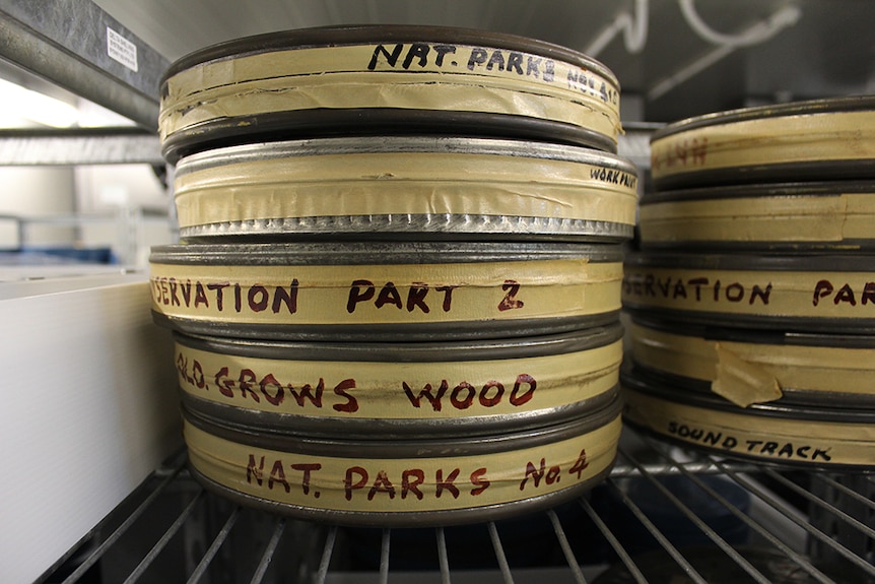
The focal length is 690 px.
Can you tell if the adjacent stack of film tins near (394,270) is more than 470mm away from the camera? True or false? false
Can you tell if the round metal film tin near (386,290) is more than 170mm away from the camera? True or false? true
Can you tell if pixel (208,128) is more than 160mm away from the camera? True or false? true
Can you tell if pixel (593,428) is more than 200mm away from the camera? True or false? true
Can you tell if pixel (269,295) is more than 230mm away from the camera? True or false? true
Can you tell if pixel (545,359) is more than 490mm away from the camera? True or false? false
